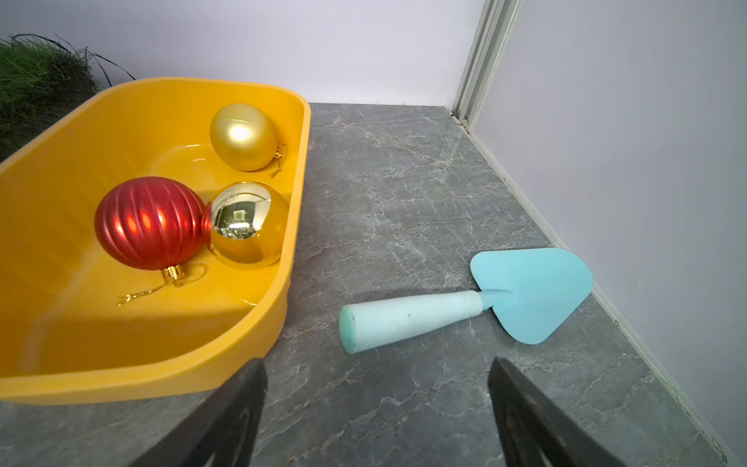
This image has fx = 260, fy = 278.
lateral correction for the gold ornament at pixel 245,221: Left.
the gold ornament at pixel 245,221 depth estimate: 16.9 centimeters.
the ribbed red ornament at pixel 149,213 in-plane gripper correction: Left 13.9 centimeters and up 2.4 centimeters.
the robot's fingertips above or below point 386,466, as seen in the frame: Above.
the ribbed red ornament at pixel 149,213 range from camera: 15.9 centimeters.
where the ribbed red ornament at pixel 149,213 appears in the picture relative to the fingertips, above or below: Above.
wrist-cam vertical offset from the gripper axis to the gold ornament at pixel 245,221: Up 1.6 centimeters.
